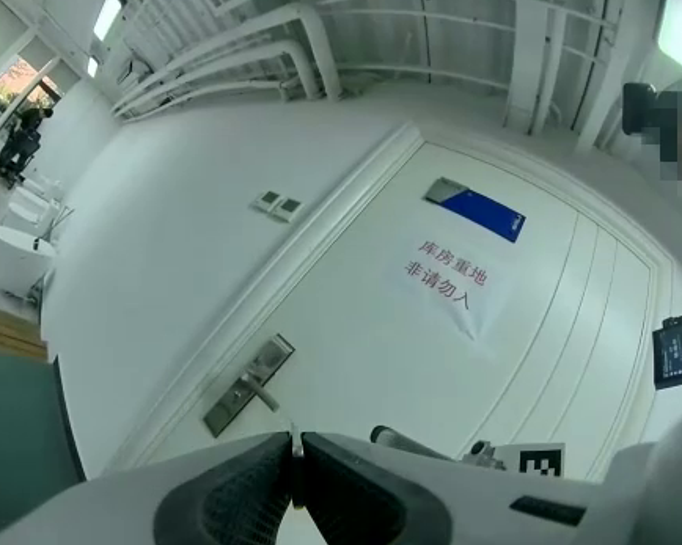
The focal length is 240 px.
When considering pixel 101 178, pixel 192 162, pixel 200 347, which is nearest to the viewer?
pixel 200 347

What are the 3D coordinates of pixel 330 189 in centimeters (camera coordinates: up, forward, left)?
(28.8, 82.7, 3.0)

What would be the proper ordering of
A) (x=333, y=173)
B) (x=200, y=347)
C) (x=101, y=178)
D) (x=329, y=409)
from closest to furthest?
1. (x=329, y=409)
2. (x=200, y=347)
3. (x=333, y=173)
4. (x=101, y=178)

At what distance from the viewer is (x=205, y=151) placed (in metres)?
1.297

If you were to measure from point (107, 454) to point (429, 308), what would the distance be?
1230mm

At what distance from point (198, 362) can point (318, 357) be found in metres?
0.365

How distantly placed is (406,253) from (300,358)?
1.299 ft

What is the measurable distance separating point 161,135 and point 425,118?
7.875 feet

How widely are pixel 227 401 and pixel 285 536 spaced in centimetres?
38.1

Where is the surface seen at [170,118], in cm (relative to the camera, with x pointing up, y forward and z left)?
(188.0, 214.4, 180.8)

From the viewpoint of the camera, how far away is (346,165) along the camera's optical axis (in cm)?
88.1

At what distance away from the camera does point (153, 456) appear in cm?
45.5

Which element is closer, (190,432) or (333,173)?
(190,432)

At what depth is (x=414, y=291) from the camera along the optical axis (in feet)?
1.971

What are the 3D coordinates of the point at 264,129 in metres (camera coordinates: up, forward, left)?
(0.805, 1.215, 0.383)

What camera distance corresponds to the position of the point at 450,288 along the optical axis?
58.7 cm

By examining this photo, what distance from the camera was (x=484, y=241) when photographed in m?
0.638

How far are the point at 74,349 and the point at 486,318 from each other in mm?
1816

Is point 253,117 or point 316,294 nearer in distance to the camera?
point 316,294

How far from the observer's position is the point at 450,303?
0.567m

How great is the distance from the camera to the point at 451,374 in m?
0.485

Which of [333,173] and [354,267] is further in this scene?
[333,173]

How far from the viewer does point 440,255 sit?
0.638 meters
